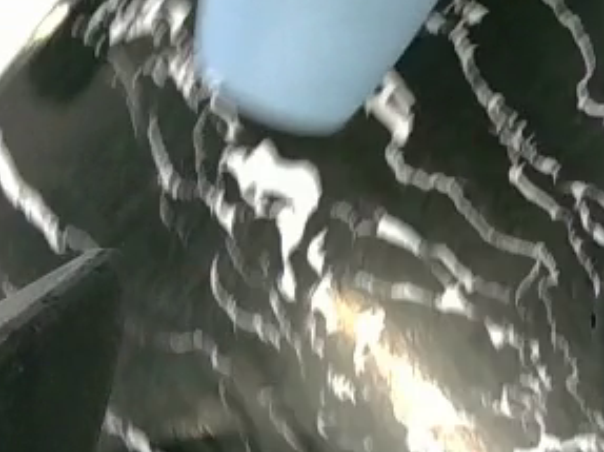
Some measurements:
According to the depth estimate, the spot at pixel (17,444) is 11.0 centimeters from the camera.
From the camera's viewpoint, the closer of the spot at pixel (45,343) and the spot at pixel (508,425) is the spot at pixel (45,343).
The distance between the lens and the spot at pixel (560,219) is 27.7 centimeters.
